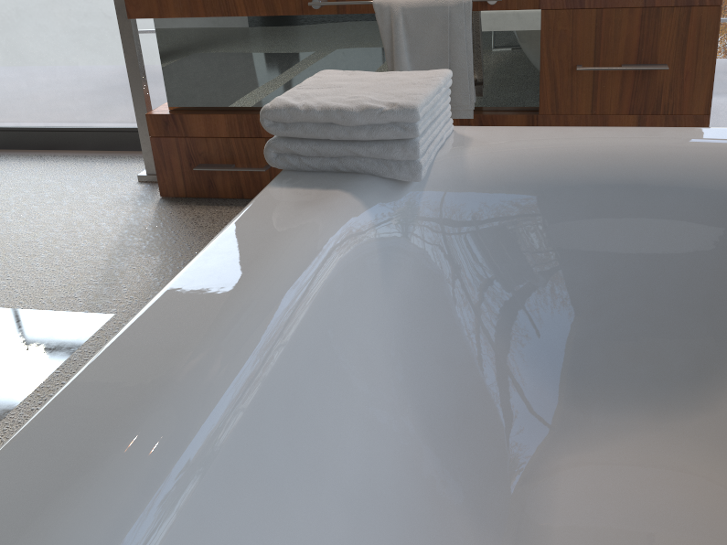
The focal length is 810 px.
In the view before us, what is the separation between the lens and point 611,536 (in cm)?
127

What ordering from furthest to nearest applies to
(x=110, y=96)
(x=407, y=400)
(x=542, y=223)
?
(x=110, y=96), (x=542, y=223), (x=407, y=400)

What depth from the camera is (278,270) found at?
1.13 metres

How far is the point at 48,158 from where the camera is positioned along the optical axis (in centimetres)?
350

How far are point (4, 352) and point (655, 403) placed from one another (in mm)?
1500

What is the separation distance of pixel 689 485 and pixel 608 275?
0.41 meters

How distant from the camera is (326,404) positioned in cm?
108

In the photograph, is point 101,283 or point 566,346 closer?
point 566,346

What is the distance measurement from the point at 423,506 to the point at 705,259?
0.72m

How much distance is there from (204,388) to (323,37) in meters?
1.93

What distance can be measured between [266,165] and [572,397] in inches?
62.4

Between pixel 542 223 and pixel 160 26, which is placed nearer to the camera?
pixel 542 223

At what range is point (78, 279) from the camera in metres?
2.36

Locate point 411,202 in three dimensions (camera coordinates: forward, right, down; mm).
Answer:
(1459, 88, -126)

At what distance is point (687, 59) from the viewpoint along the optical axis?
7.61ft

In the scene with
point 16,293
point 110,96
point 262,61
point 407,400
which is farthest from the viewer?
point 110,96

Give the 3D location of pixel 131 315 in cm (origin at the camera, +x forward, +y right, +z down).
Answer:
(214, -60, 11)

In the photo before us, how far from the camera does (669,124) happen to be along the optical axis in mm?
2411

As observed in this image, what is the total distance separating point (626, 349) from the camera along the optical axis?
1519mm

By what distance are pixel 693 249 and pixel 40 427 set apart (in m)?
1.17

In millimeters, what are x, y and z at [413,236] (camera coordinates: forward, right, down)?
(1443, 90, -65)

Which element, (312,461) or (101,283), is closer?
(312,461)

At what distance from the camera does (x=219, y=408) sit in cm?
88
